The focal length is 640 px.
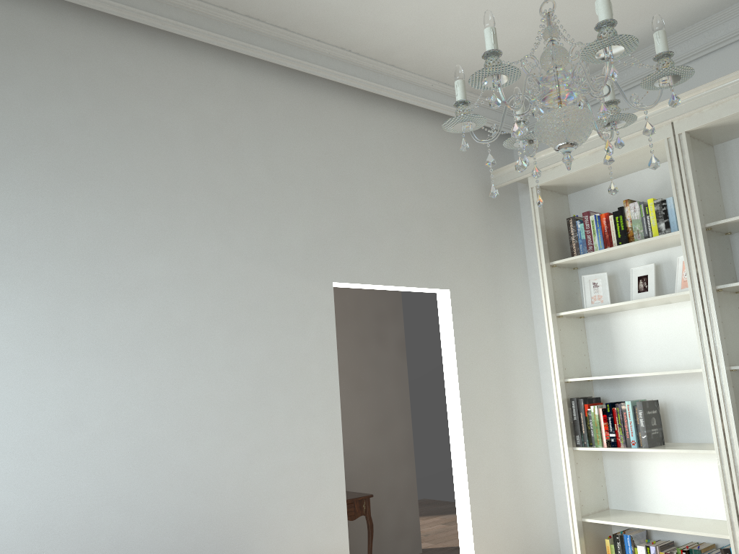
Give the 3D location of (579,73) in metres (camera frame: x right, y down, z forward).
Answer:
(0.52, -0.50, 1.58)

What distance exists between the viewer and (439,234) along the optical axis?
4107mm

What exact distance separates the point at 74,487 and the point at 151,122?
1.66 meters

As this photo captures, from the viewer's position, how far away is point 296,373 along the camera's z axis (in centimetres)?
327

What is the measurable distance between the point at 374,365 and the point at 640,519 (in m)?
2.57

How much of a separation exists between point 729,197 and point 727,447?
1365mm

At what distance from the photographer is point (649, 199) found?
3698 mm

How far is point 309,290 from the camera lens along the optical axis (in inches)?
134

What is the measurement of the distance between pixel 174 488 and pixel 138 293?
0.87 meters

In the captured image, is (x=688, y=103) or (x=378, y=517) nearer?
(x=688, y=103)

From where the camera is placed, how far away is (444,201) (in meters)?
4.20

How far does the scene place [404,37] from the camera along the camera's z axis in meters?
3.60

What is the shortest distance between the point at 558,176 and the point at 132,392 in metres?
2.76

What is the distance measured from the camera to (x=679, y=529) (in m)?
3.34

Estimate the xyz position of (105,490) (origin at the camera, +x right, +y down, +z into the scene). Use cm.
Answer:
(-108, 87, 261)

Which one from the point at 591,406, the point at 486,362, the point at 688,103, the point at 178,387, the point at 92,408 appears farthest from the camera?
the point at 486,362

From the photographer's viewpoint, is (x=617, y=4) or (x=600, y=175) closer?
(x=617, y=4)

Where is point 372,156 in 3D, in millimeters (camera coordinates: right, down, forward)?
(15, -727, 3870)

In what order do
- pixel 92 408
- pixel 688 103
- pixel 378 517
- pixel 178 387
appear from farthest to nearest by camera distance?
pixel 378 517
pixel 688 103
pixel 178 387
pixel 92 408

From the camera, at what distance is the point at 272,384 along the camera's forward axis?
317 centimetres

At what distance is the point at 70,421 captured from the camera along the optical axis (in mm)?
2579

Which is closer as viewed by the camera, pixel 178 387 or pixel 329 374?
pixel 178 387

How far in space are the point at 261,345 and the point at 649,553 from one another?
2.45 m
